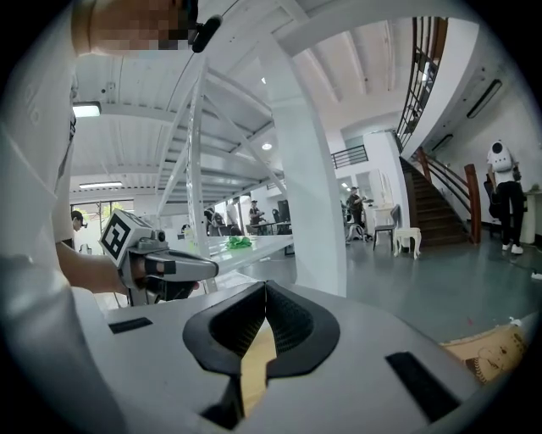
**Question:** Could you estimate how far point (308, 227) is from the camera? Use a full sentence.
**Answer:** Point (308, 227) has a depth from the camera of 61 cm.

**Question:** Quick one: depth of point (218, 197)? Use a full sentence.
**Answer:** The range from the camera to point (218, 197) is 127 cm.

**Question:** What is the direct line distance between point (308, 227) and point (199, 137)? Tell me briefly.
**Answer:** Straight-line distance, point (308, 227) to point (199, 137): 59 cm.

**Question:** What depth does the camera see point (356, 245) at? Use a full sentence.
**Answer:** As far as I can tell, point (356, 245) is 262 cm from the camera.

